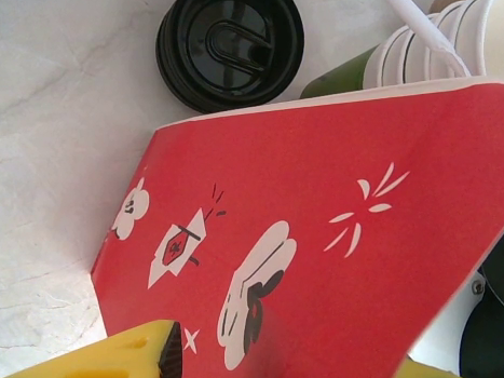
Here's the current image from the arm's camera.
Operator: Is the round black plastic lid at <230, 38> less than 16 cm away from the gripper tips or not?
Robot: No.
